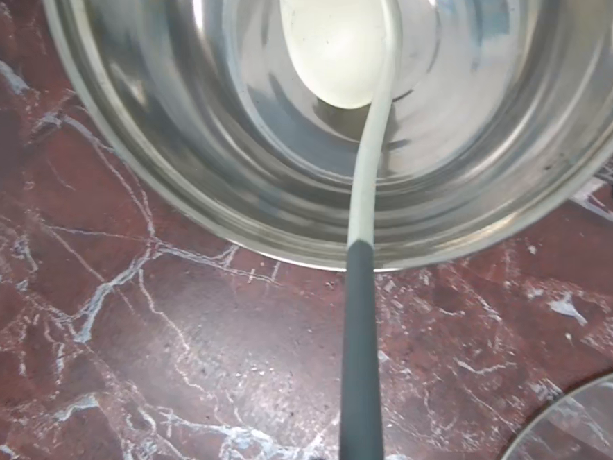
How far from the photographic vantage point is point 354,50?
217mm

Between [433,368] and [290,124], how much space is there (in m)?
0.17

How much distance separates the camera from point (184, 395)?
324mm

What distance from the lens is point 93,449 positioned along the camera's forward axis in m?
0.34

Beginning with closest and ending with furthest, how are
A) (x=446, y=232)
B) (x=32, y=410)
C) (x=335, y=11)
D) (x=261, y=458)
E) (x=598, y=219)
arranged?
(x=446, y=232), (x=335, y=11), (x=598, y=219), (x=261, y=458), (x=32, y=410)

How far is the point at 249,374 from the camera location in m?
0.32

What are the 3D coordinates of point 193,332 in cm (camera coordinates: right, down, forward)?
(-7.1, 6.3, 32.1)

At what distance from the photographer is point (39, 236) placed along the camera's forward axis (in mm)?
338

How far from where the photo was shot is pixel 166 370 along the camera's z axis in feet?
1.07

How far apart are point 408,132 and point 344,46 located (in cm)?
8.8

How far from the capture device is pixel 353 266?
0.12 meters

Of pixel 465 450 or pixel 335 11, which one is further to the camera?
pixel 465 450

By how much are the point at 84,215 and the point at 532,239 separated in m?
0.29

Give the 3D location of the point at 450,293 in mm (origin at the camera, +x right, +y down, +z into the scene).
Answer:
(94, 38, 290)

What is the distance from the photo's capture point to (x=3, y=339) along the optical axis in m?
0.34

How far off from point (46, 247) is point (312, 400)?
7.89 inches

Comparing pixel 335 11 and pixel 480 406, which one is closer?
pixel 335 11
